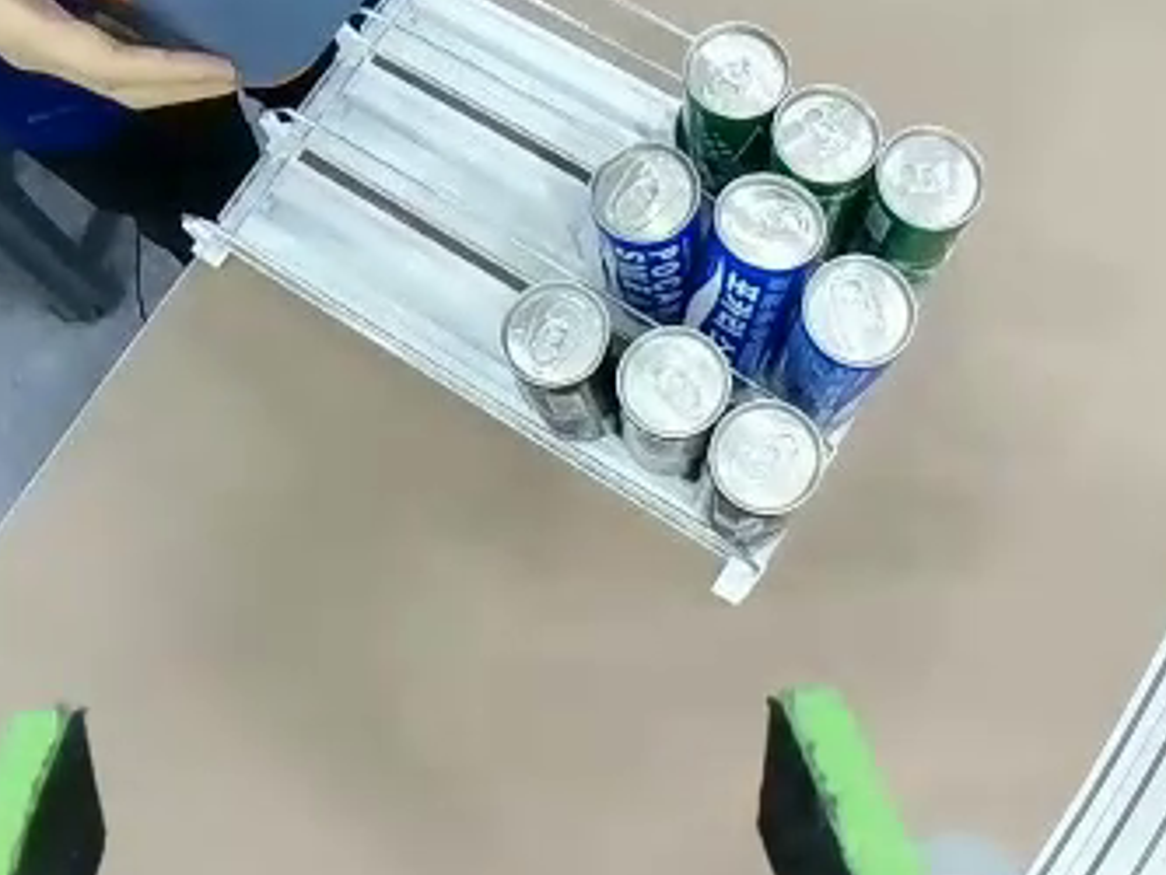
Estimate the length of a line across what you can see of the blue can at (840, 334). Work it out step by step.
Physical size ≈ 4.5 cm
Edge pixels: (804, 305), (884, 368)
Apparent size = √((884 - 804)² + (368 - 305)²) = 102 px
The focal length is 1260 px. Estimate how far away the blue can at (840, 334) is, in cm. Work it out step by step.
Depth = focal length · physical size / apparent size = 1260 · 4.5 / 102 = 55.6 cm
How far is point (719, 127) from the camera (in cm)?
58.6
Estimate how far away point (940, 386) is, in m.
0.661
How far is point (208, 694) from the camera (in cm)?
68.0
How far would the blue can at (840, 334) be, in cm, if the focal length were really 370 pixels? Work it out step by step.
Depth = focal length · physical size / apparent size = 370 · 4.5 / 102 = 16.3 cm
